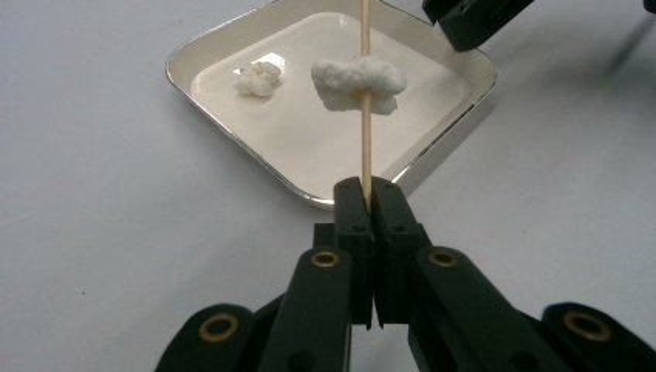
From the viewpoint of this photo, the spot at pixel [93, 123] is 185 millimeters away.
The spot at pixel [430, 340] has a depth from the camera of 64 millimeters.
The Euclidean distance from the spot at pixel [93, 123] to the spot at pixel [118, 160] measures 35 millimeters.
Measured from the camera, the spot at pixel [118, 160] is 171 millimeters away.
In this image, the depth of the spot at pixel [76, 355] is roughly 120 millimeters.
